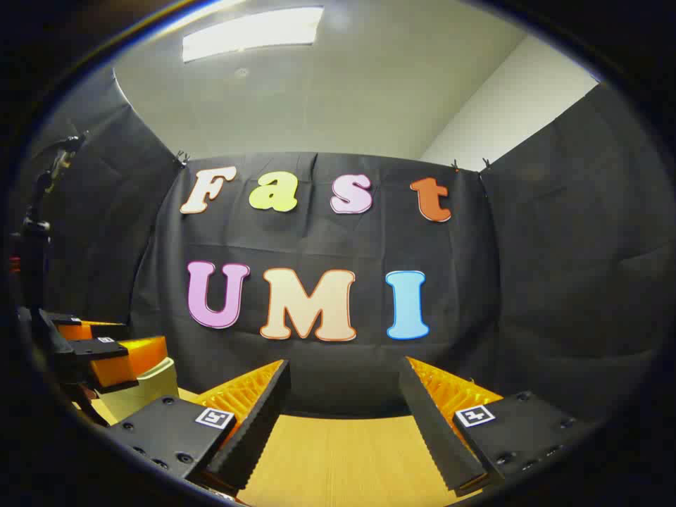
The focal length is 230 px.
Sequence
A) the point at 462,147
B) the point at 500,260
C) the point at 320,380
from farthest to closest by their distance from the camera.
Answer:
1. the point at 462,147
2. the point at 500,260
3. the point at 320,380

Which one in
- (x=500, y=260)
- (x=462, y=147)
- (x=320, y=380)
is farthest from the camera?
(x=462, y=147)

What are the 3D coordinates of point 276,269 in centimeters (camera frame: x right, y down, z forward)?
(-25.0, 6.9, 92.1)

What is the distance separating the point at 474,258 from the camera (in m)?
0.920

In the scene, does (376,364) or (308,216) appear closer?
(376,364)

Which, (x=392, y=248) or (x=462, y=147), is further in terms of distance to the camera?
(x=462, y=147)

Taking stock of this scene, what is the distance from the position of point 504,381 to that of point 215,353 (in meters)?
1.246

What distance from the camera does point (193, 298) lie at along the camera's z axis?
0.863 m

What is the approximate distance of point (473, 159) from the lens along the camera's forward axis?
4.633ft

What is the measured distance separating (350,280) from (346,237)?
0.211 metres

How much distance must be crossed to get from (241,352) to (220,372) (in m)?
0.149

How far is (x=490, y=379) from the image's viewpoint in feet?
2.311

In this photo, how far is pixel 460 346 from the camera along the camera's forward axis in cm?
76.7

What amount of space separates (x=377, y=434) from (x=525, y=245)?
3.377 ft

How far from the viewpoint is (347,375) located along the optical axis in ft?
2.409

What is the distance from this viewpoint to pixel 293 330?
815mm

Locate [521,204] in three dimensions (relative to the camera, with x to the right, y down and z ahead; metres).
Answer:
(0.863, -0.293, 0.828)

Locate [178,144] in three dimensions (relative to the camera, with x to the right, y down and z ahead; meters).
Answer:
(-1.587, -1.299, 1.669)

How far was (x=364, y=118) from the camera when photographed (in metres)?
1.922

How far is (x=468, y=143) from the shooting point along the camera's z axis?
58.20 inches

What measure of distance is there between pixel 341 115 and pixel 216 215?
5.457ft

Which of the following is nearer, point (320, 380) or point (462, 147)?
point (320, 380)

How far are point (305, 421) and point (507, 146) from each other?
1948 millimetres
